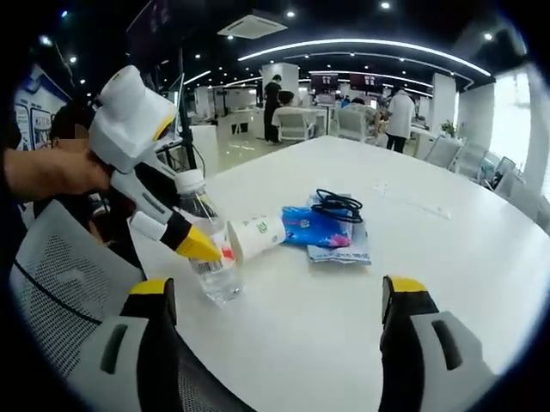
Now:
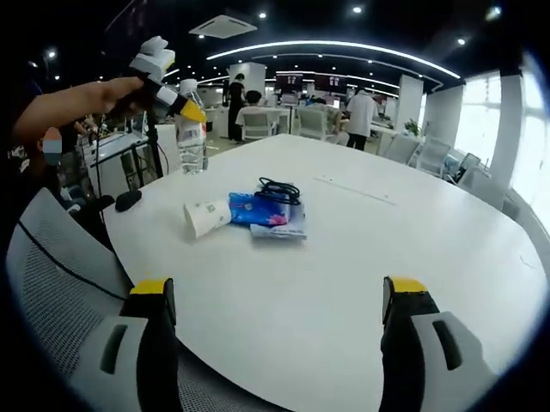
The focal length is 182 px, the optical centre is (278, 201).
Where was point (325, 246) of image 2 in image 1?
[388, 272]
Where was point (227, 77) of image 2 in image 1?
[260, 78]
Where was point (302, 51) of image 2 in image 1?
[333, 50]
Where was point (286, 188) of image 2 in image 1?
[349, 203]
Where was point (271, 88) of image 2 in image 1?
[305, 89]
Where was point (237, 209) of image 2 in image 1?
[292, 226]
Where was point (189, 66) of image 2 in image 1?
[220, 68]
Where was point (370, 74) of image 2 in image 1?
[403, 72]
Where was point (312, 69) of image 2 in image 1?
[345, 69]
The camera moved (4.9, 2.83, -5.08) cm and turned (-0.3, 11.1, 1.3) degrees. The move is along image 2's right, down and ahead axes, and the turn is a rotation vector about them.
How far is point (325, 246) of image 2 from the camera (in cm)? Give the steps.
In image 1: (388, 272)
Lens distortion: too large to triangulate
Depth ≈ 33.4 cm
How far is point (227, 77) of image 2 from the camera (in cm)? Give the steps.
In image 1: (260, 78)
Lens distortion: too large to triangulate
Depth ≈ 500.6 cm
